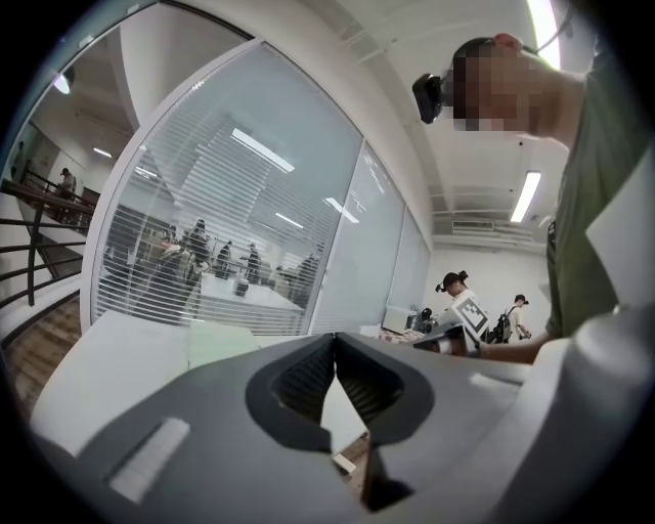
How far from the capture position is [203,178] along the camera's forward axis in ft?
1.49

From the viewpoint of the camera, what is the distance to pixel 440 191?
2632 millimetres

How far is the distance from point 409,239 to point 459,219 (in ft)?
6.61

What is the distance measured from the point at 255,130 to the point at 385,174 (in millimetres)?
1265

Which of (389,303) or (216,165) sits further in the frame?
(389,303)

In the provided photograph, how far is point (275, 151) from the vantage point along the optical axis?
0.65 meters

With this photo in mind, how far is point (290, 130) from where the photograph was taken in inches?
26.47

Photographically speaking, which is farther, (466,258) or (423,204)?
(466,258)

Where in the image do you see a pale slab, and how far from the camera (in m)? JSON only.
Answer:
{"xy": [221, 341], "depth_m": 0.394}

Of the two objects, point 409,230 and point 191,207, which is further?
point 409,230

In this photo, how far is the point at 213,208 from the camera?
0.51 meters

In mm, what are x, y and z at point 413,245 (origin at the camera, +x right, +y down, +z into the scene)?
(1305, -202, 2198)

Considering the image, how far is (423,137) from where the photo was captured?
1.79m

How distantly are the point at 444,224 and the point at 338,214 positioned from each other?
11.685ft

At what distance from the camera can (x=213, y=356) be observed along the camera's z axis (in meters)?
0.31

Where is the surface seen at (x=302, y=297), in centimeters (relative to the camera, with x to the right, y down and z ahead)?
(-15.2, 22.2, 85.1)

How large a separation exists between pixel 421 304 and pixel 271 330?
3.38 metres

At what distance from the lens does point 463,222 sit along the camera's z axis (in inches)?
103.35
